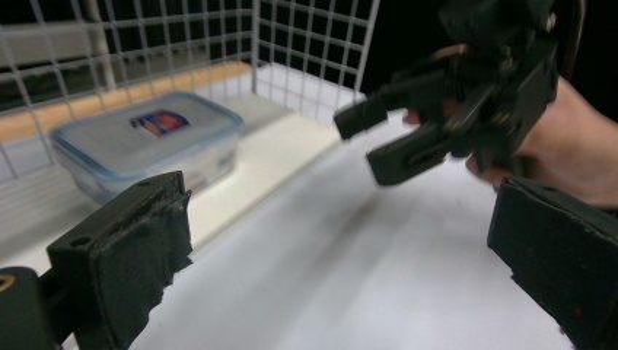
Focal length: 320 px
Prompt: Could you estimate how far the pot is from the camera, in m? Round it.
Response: I can't spot any pot.

Prompt: For this image, is the container less than 0.09 m away from the camera? Reply YES or NO.
Response: NO

